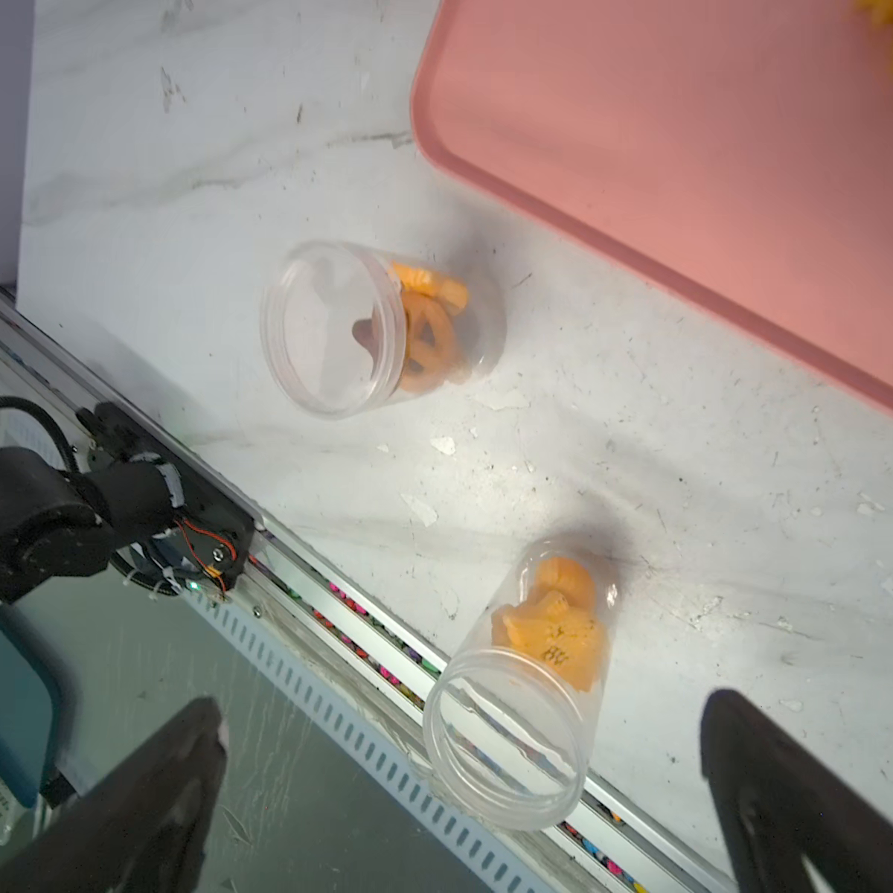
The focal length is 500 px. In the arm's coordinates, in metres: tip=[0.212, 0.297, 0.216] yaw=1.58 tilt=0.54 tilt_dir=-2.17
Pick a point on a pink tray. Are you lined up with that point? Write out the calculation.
Pink tray: at (717, 138)
Where the gripper would land: (626, 479)
Error right in the image: about 0.031 m
Error up in the image: about 0.154 m
Image right, in the arm's axes = (cos(yaw), sin(yaw)) = (cos(1.58), sin(1.58)) = (-0.009, 1.000)
Image up, in the arm's axes = (-sin(yaw), cos(yaw)) = (-1.000, -0.009)
Move = error right * image right + error up * image up = 0.031 * (-0.009, 1.000) + 0.154 * (-1.000, -0.009) = (-0.154, 0.030) m
Goal = tip + move = (0.212, 0.297) + (-0.154, 0.030) = (0.058, 0.327) m
Length of the move = sqrt((-0.154)^2 + 0.030^2) = 0.157 m
Lined up (within 0.02 m)? 0.157 >= 0.02, so no
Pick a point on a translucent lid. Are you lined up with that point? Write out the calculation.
Translucent lid: at (330, 321)
Where the gripper would land: (626, 479)
Error right in the image: about -0.096 m
Error up in the image: about 0.075 m
Image right, in the arm's axes = (cos(yaw), sin(yaw)) = (cos(1.58), sin(1.58)) = (-0.009, 1.000)
Image up, in the arm's axes = (-sin(yaw), cos(yaw)) = (-1.000, -0.009)
Move = error right * image right + error up * image up = -0.096 * (-0.009, 1.000) + 0.075 * (-1.000, -0.009) = (-0.074, -0.097) m
Goal = tip + move = (0.212, 0.297) + (-0.074, -0.097) = (0.138, 0.200) m
Length of the move = sqrt((-0.074)^2 + (-0.097)^2) = 0.122 m
Lined up (within 0.02 m)? 0.122 >= 0.02, so no
